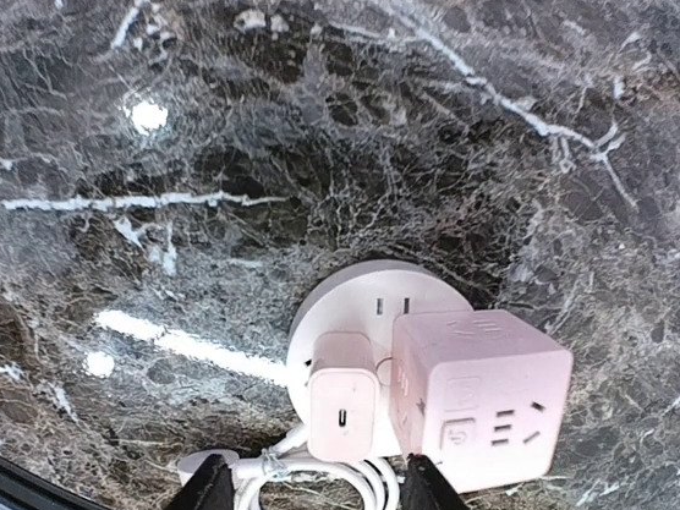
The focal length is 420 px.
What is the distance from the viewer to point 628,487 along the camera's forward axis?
0.259 meters

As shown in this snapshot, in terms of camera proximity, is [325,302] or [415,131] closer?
[325,302]

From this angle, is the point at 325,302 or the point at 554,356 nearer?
the point at 554,356

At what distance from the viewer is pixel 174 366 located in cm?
21.8

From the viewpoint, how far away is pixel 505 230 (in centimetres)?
21.9

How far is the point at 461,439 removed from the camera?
136 mm

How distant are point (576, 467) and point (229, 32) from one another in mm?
363

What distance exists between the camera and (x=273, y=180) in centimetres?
20.7

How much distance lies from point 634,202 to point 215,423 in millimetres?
293

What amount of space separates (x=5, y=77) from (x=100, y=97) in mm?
79

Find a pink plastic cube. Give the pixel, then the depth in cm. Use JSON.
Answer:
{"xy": [481, 391], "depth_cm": 13.6}

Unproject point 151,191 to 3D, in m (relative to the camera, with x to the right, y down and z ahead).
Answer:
(-0.099, -0.034, 0.203)

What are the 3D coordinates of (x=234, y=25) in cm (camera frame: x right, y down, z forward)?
(-5.4, -12.2, 19.4)

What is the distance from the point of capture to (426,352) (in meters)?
0.144

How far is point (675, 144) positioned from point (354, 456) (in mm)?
284

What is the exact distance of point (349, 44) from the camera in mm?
200

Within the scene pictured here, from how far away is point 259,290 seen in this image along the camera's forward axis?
0.705 feet
